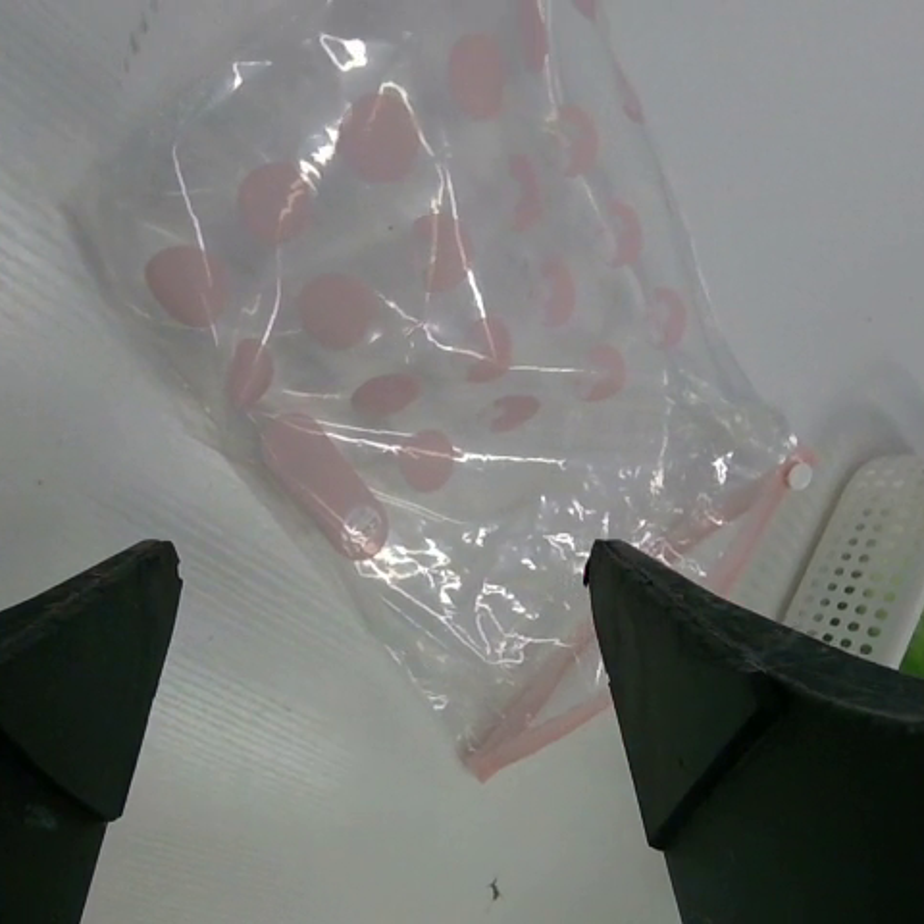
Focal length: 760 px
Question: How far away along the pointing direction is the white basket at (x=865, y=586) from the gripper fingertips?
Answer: 6.1 in

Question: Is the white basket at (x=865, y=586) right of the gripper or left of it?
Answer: right

